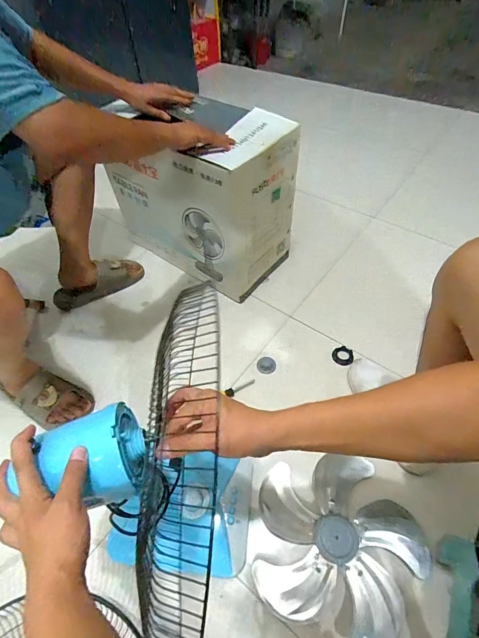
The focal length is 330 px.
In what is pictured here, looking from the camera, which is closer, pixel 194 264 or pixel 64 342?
pixel 64 342

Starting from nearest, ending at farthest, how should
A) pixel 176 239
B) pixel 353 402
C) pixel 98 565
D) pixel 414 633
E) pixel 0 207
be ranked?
pixel 353 402, pixel 414 633, pixel 98 565, pixel 0 207, pixel 176 239

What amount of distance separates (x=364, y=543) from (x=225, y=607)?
0.287m

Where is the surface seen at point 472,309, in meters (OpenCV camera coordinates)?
(0.317, -0.013, 0.451)

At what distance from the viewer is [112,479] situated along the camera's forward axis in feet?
1.224

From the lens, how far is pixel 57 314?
1.112 metres

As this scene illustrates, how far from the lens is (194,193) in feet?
2.729

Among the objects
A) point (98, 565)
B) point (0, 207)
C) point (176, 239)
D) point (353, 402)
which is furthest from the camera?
point (176, 239)

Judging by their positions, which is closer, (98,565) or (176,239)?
(98,565)

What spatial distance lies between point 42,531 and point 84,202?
869 mm

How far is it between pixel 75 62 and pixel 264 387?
97.0 cm

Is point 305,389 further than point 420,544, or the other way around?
point 305,389

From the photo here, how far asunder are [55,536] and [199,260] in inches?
33.02

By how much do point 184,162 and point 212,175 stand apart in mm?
90

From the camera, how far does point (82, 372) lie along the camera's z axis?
3.023 ft

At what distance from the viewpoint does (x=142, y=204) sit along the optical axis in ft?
3.471

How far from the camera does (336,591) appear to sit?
2.027ft

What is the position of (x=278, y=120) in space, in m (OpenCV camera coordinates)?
(0.099, -0.500, 0.835)

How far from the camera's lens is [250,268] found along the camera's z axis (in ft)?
3.287

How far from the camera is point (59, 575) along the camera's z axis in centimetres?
26.9

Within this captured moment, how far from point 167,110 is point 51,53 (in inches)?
11.75

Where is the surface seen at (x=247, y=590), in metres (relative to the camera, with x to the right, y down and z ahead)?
(0.015, 0.519, 0.633)

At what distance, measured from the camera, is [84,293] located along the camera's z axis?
1.098 m
